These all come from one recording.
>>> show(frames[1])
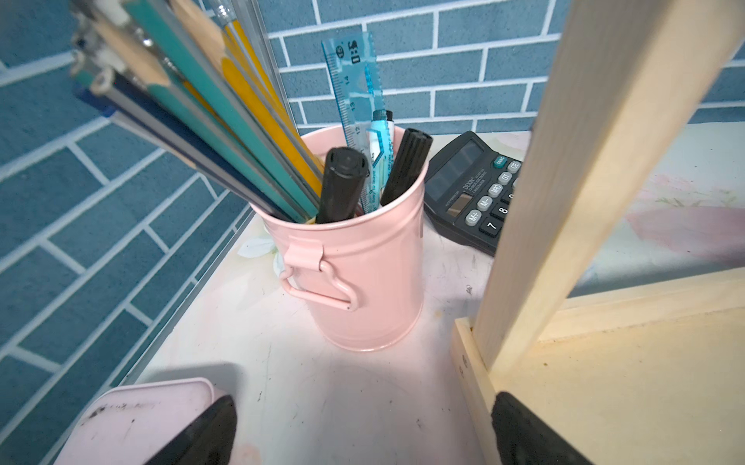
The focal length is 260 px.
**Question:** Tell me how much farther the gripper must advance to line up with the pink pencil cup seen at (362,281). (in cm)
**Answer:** Approximately 4.7cm.

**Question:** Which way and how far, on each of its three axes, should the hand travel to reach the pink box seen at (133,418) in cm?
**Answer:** Shift 13.7cm to the left, 6.6cm down and 3.3cm forward.

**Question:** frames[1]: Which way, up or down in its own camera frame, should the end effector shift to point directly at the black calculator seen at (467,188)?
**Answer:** I'd say up.

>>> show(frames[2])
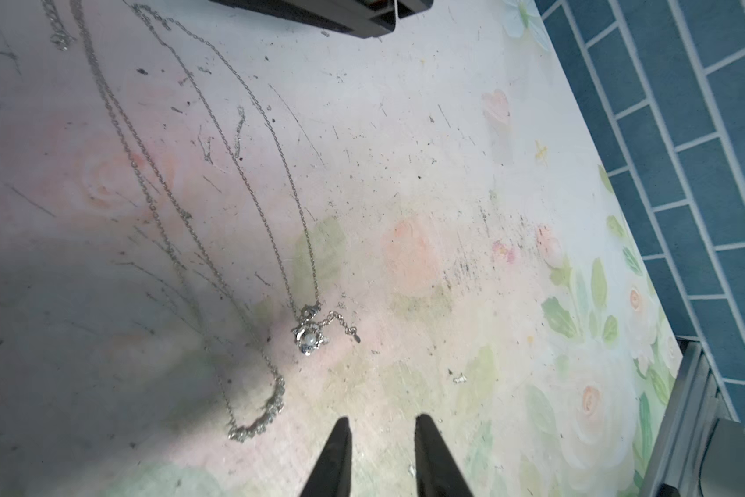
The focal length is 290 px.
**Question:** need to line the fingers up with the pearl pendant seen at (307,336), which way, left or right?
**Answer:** Left for the pearl pendant seen at (307,336).

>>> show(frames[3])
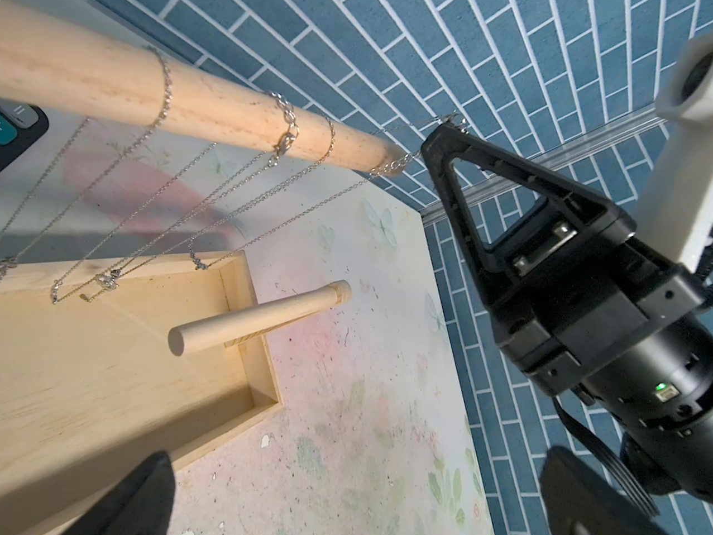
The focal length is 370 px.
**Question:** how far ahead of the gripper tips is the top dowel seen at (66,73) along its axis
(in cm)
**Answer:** 2.2cm along the approach axis.

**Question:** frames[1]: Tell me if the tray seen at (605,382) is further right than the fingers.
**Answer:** Yep.

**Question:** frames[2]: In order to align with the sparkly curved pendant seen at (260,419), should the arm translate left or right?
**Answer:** Should be left.

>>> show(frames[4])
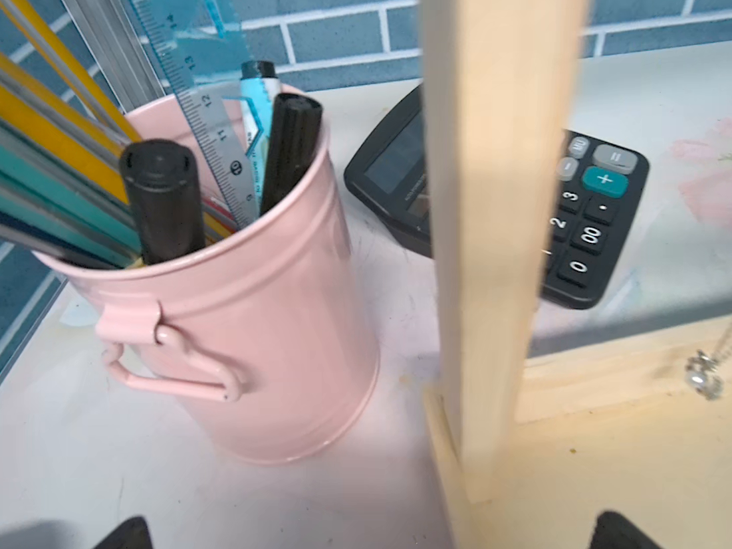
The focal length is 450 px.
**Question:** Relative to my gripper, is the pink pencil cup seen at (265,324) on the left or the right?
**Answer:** left

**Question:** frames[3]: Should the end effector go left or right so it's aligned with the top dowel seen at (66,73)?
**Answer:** It's left for the top dowel seen at (66,73).

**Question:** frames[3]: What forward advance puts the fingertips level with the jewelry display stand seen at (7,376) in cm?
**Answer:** Estimated 11.3cm.

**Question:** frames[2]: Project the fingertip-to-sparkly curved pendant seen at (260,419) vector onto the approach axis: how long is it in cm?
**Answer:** 2.8cm or so.

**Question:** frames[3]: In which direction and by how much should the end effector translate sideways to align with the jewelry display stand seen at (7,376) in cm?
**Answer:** About 22.1cm to the left, I think.

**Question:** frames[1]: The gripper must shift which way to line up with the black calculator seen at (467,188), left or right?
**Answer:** It's right for the black calculator seen at (467,188).

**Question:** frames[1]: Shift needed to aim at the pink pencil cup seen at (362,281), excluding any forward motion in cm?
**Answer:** Correction is 0.1cm to the left and 1.6cm up.

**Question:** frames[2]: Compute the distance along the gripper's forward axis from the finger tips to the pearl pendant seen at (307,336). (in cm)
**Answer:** 5.6cm ahead.

